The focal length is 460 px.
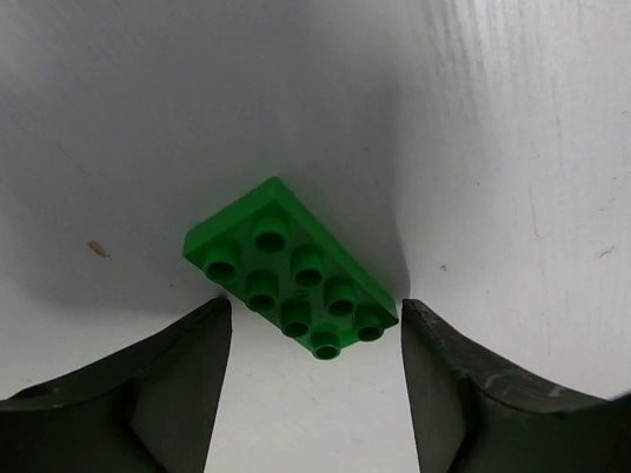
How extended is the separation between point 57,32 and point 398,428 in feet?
0.666

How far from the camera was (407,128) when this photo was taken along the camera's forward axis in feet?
0.363

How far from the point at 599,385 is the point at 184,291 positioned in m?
0.186

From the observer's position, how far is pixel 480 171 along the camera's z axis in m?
0.120

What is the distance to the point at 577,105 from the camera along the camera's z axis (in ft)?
0.357

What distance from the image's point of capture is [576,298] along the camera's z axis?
0.519 ft

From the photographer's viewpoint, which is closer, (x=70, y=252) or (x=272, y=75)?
(x=272, y=75)

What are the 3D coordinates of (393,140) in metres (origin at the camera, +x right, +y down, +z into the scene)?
(0.019, -0.023, 0.113)

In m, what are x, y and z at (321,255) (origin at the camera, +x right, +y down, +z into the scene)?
(0.002, 0.005, 0.125)

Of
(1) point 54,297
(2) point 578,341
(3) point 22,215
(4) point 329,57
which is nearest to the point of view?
(4) point 329,57

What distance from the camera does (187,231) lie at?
0.128 meters

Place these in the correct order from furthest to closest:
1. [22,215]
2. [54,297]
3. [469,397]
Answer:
[54,297], [22,215], [469,397]

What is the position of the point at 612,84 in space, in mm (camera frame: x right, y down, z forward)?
(69, -35, 106)

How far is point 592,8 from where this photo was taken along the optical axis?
0.310 feet

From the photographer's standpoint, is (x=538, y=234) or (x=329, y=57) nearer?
(x=329, y=57)

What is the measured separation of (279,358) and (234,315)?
1.17 inches

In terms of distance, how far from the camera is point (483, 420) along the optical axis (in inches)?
2.56

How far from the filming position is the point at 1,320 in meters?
0.148

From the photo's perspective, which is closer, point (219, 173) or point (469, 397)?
point (469, 397)

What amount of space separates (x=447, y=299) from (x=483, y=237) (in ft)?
0.092

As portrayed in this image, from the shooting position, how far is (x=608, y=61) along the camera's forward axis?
102mm

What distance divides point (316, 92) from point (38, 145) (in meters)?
0.065

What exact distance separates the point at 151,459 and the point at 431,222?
0.298ft
